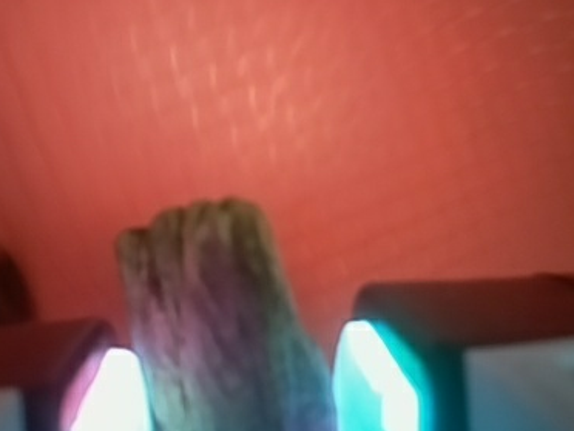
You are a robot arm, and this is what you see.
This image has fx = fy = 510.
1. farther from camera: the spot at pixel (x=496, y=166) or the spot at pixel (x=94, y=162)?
The spot at pixel (x=496, y=166)
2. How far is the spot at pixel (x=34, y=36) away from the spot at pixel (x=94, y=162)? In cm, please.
~3.6 centimetres
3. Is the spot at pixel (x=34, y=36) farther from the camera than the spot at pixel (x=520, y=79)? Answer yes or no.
No
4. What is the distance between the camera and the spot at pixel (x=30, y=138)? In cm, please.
~12.3 centimetres
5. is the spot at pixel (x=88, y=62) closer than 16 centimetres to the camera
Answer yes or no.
Yes
